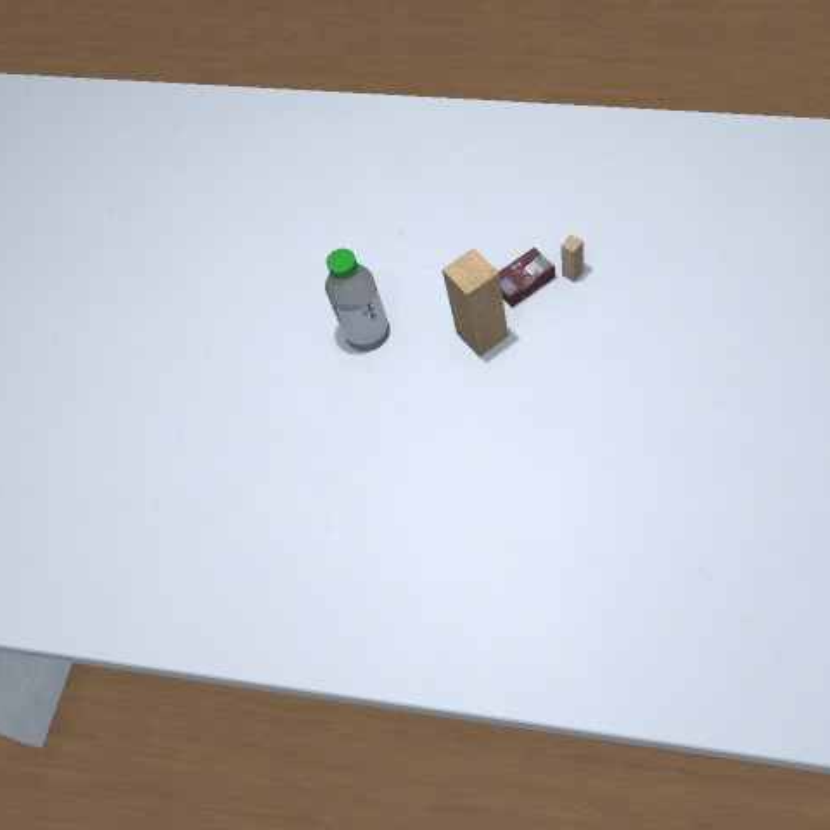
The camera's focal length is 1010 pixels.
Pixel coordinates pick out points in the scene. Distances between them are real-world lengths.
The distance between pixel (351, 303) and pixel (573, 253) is 24.8 cm.
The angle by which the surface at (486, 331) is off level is 90 deg.
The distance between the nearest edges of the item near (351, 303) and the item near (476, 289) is 7.6 cm.
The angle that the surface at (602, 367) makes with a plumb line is 90 deg.
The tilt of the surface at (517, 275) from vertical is 90 deg.
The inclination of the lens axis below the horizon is 60 deg.
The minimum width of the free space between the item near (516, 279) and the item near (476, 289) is 2.7 cm.
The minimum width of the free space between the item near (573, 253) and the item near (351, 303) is 20.6 cm.
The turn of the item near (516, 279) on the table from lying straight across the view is 36 deg.
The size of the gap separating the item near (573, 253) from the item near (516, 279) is 0.8 cm.
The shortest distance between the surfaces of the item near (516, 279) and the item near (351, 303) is 12.5 cm.
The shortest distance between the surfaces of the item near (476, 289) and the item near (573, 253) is 9.8 cm.
